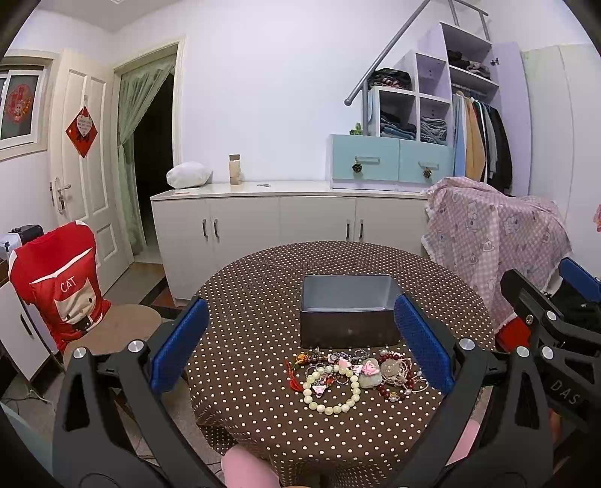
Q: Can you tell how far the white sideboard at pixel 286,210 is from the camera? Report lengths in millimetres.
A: about 1133 millimeters
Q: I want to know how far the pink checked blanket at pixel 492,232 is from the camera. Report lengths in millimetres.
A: about 667 millimeters
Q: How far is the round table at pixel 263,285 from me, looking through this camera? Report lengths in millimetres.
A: about 443 millimeters
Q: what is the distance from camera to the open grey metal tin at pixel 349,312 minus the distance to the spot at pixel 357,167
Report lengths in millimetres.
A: about -870 millimeters
